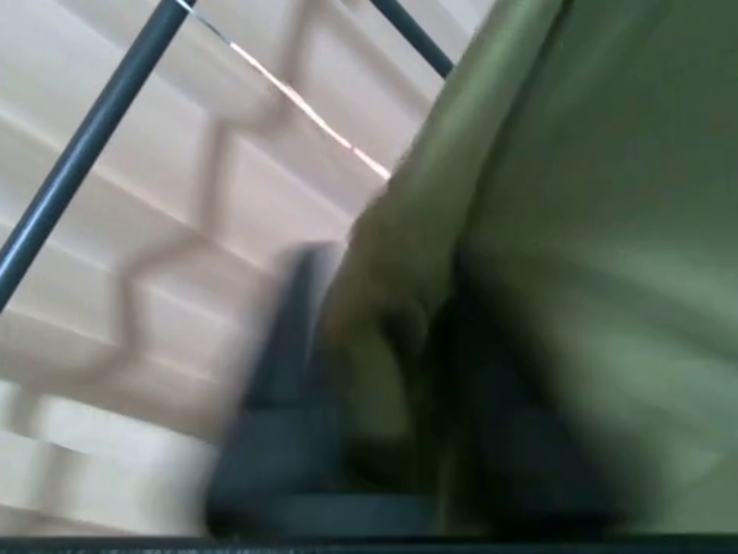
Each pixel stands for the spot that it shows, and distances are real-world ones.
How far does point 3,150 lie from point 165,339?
260mm

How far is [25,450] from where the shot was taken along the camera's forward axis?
1.768 feet

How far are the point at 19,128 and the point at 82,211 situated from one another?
0.319 feet

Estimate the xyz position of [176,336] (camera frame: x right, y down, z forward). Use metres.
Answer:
(-0.233, 0.071, 0.592)

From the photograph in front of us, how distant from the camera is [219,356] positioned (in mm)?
633

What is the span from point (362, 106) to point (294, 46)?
0.416ft

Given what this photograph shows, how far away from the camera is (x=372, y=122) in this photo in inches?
28.87

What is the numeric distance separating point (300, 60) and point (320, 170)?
0.467 ft

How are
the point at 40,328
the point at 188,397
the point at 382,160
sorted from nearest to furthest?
the point at 40,328 < the point at 188,397 < the point at 382,160

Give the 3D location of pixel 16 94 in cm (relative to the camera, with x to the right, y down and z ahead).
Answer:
(-34.8, -18.0, 47.0)

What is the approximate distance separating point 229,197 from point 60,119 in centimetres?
19.5

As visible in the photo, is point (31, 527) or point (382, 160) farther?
point (382, 160)

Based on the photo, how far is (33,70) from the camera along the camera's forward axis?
474 mm

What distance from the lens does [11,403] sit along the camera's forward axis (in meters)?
0.438

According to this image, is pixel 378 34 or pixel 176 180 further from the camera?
pixel 378 34

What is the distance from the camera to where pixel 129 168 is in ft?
1.755

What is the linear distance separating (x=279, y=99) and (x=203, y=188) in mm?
164

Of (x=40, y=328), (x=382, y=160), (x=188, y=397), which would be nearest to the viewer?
(x=40, y=328)

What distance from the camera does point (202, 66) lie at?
568mm

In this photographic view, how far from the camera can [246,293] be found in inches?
25.06

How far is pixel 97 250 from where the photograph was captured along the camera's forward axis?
508 mm

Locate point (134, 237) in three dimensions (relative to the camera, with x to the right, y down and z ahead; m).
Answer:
(-0.260, -0.044, 0.540)

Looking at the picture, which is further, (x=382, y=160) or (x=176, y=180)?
(x=382, y=160)
